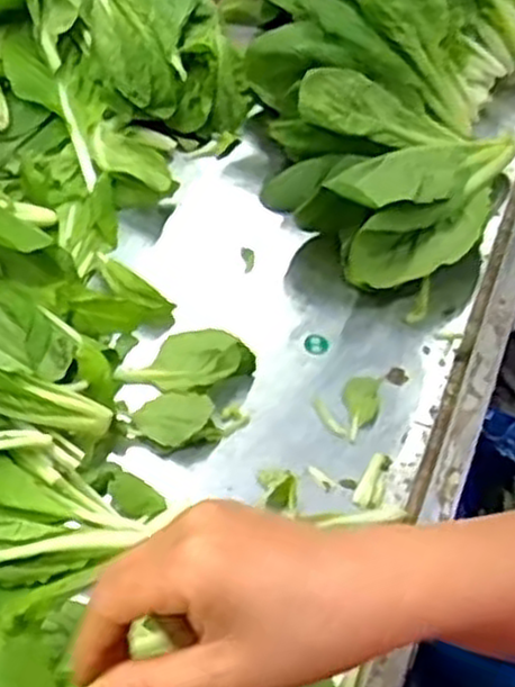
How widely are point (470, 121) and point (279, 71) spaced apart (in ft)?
0.597

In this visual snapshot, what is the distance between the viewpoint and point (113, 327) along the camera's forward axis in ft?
1.873

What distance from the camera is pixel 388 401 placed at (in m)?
0.592

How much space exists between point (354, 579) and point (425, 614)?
30 millimetres

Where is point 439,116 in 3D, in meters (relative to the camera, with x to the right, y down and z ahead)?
(0.144, -0.183, 0.724)

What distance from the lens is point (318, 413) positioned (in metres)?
0.580

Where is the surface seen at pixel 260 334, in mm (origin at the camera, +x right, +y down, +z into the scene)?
(0, -5, 616)

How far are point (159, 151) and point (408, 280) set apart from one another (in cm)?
22.6

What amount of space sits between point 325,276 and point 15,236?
0.238 m

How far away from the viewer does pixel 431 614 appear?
0.319 meters

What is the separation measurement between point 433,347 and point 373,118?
190 mm

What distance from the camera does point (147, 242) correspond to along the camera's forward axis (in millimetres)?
654

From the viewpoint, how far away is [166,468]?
553mm

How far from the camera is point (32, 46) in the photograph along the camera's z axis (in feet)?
2.182

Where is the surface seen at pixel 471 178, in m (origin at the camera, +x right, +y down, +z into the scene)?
(0.161, -0.125, 0.681)

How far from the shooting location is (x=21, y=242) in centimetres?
54.0

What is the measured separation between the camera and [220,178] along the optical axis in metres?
0.705
